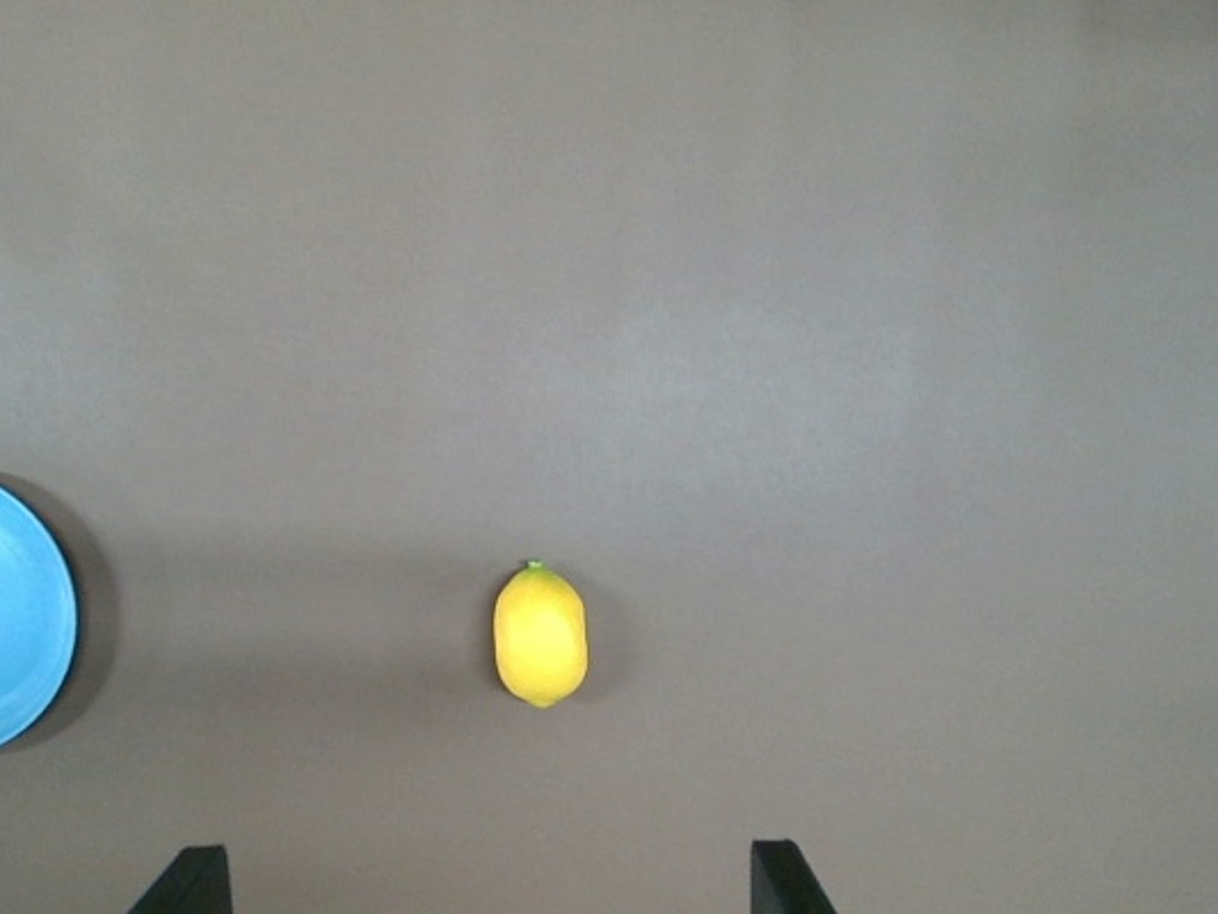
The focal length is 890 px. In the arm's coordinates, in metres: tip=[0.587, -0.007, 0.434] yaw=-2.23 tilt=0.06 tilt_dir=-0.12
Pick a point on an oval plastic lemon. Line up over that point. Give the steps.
Oval plastic lemon: pixel (538, 608)
Where the gripper would land: (547, 587)
Gap right in the image ≈ -0.005 m
Gap up in the image ≈ -0.013 m
Image right, in the arm's axes = (cos(yaw), sin(yaw)) = (cos(-2.23), sin(-2.23)) = (-0.612, -0.790)
Image up, in the arm's axes = (-sin(yaw), cos(yaw)) = (0.790, -0.612)
Move = gap right · image right + gap up · image up = -0.005 · (-0.612, -0.790) + (-0.013) · (0.790, -0.612) = (-0.007, 0.012) m
Goal = tip + move = (0.587, -0.007) + (-0.007, 0.012) = (0.580, 0.005) m
Length of the move = √((-0.007)² + 0.012²) = 0.014 m
Lined up already (within 0.02 m)? 0.014 < 0.02, so yes
